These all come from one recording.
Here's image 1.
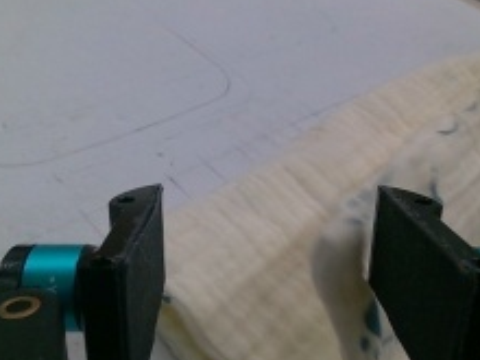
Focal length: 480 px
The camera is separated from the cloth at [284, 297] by 15 cm.
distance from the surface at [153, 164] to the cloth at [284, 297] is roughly 8 cm
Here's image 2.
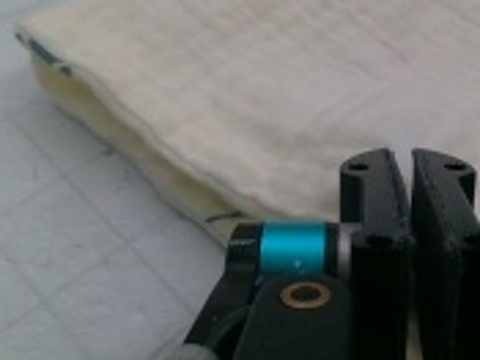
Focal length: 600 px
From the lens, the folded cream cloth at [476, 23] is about 18 cm away.
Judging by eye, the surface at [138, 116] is 15 cm from the camera.
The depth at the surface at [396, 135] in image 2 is 15 cm.
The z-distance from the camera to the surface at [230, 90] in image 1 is 26 cm.
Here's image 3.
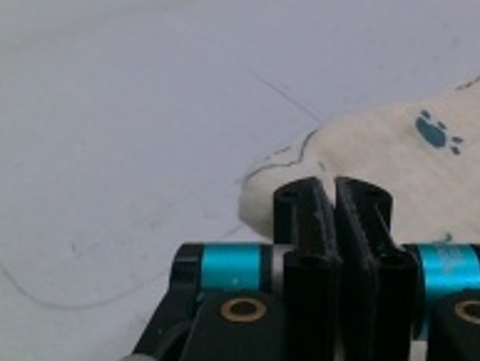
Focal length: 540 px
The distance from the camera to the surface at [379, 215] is 9 cm.
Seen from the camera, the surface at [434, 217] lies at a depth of 14 cm.
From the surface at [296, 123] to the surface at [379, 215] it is 16 cm.
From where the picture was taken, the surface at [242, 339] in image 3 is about 6 cm away.
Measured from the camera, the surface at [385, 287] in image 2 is 8 cm away.
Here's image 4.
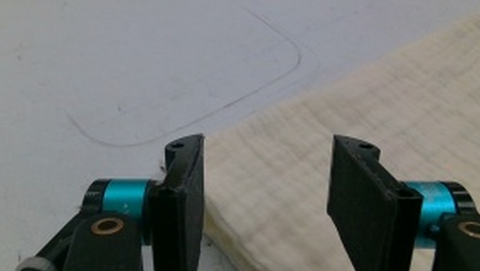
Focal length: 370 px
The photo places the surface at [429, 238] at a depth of 8 cm.
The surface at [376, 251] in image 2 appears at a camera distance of 8 cm.
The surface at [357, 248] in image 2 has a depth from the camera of 8 cm.
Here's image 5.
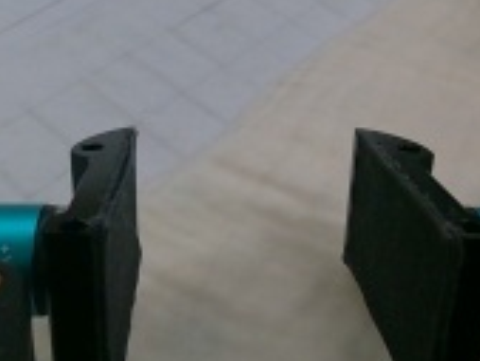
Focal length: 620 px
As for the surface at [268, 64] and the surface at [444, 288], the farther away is the surface at [268, 64].
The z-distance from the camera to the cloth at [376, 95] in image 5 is 20 cm.
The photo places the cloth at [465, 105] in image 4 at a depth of 22 cm.
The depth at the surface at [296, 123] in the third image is 25 cm.
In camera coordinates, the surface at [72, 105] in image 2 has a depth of 16 cm.
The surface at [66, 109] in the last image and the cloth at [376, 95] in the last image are 10 cm apart.
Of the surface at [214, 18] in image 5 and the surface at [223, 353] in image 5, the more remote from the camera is the surface at [214, 18] in image 5.
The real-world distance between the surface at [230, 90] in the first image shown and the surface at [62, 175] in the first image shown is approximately 11 cm.
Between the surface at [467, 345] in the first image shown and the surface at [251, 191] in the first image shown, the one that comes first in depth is the surface at [467, 345] in the first image shown.
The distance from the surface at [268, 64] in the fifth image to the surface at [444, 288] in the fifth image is 14 cm.
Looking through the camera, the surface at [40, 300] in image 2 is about 13 cm away.
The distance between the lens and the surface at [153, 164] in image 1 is 20 cm.
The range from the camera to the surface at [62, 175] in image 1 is 18 cm.
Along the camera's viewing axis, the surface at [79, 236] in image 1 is 16 cm out.
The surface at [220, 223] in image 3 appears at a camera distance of 20 cm.
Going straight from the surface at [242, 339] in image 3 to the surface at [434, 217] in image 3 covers 9 cm.
